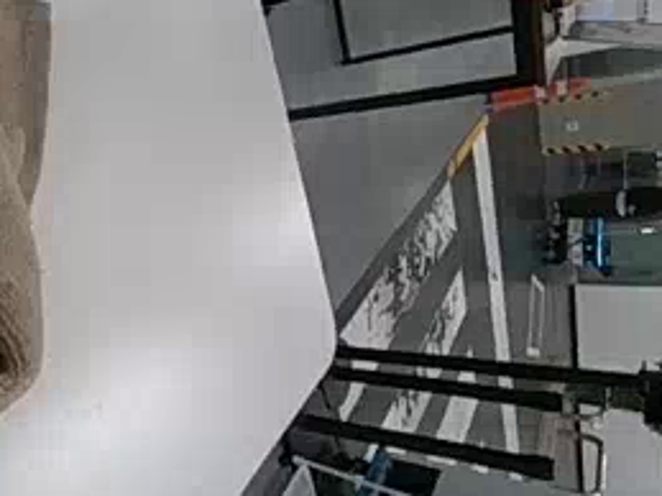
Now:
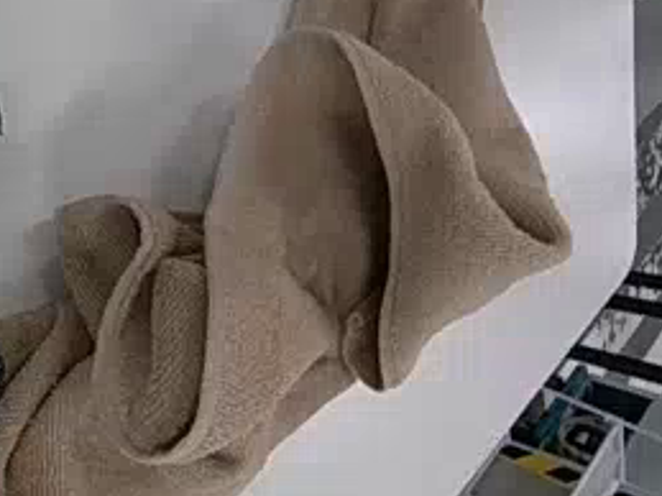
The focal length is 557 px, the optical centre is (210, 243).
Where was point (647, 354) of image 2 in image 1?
[439, 429]
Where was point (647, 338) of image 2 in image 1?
[437, 414]
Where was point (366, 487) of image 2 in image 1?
out of view
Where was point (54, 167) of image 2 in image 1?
out of view
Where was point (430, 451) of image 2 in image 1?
out of view
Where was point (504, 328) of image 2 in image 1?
[166, 444]
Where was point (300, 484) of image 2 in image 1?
out of view
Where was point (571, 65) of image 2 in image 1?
[217, 156]
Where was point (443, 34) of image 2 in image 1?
out of view
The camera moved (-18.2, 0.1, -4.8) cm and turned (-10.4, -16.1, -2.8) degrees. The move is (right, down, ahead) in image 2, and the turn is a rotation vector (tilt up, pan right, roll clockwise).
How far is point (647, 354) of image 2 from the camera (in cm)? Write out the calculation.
Match in image 1: (439, 429)
Lens distortion: too large to triangulate
Depth ≈ 353.9 cm
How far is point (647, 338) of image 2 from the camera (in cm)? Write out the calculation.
Match in image 1: (437, 414)
Lens distortion: too large to triangulate
Depth ≈ 348.6 cm
